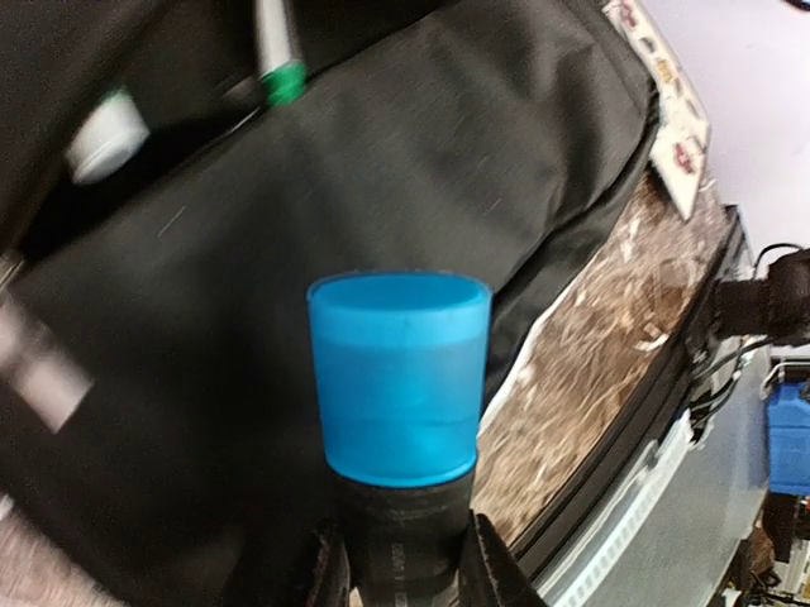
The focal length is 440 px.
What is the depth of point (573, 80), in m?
0.149
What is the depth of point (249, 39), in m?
0.122
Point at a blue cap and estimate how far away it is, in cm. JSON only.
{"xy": [400, 338], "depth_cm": 6.4}
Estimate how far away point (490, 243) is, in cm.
16.2
